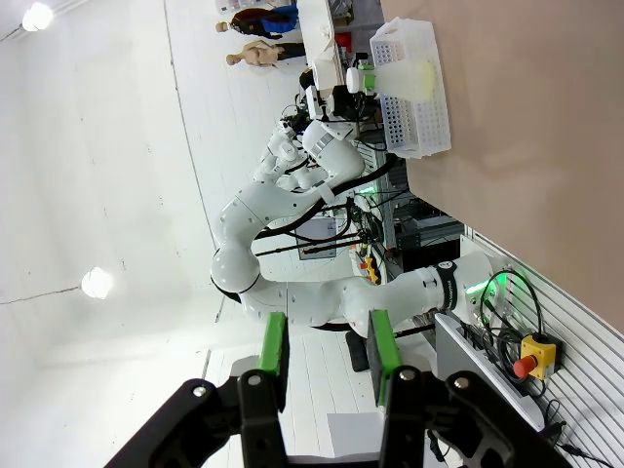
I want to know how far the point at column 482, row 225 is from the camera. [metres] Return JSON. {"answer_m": 0.61}
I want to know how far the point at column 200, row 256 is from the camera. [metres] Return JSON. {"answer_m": 4.38}
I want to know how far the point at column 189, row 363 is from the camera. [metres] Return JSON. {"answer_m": 3.30}
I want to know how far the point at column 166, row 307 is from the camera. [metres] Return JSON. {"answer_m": 4.26}
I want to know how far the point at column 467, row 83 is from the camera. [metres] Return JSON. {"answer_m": 0.53}
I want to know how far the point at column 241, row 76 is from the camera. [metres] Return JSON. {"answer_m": 3.92}
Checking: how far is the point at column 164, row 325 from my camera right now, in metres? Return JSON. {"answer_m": 3.92}
